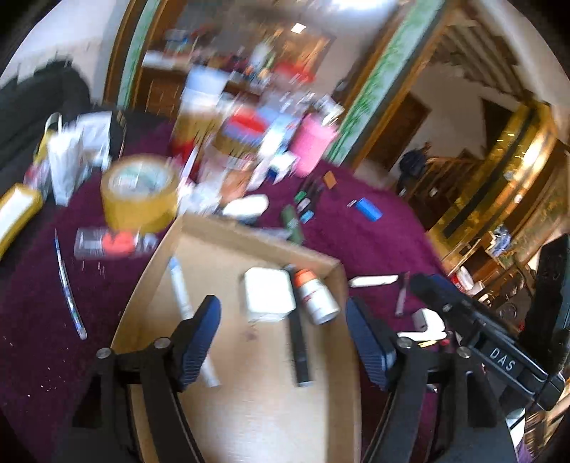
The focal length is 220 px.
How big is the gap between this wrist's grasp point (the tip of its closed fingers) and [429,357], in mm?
90

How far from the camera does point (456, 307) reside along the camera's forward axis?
0.348 ft

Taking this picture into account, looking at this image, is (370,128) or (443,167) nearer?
(370,128)

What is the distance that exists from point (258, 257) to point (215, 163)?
0.136 meters

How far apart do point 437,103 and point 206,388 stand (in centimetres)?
583.5

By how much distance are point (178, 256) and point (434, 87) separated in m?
5.706

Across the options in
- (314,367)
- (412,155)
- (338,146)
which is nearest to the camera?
(314,367)

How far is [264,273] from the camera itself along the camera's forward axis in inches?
9.24

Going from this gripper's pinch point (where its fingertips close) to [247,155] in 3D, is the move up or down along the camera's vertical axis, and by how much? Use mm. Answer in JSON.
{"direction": "up", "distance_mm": 145}

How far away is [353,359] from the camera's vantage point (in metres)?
0.187

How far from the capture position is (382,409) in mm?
191

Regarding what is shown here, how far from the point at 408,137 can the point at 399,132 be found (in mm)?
292

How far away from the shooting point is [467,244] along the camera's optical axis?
1680 mm

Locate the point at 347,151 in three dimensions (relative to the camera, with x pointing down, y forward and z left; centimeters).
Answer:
(-60.8, 137.3, -44.0)

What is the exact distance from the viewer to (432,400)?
216 millimetres

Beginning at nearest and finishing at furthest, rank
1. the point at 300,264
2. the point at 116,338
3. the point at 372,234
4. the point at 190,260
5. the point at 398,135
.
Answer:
the point at 116,338 < the point at 190,260 < the point at 300,264 < the point at 372,234 < the point at 398,135

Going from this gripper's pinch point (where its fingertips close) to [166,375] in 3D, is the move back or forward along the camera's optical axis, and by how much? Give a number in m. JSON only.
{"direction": "back", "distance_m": 0.074}

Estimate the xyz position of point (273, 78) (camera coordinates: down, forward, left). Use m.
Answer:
(-0.314, 0.344, 0.019)

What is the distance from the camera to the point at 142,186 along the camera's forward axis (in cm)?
24.6

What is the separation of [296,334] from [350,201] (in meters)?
0.423

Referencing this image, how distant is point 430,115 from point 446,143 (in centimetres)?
83.9

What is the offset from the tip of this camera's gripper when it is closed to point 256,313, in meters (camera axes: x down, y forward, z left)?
(0.038, 0.076, 0.027)

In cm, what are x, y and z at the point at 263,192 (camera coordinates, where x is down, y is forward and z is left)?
(-8.7, 39.7, 3.7)

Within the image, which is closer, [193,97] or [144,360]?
[144,360]

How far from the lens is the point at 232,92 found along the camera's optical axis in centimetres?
93.1

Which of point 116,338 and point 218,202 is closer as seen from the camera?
point 116,338

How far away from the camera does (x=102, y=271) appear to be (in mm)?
173
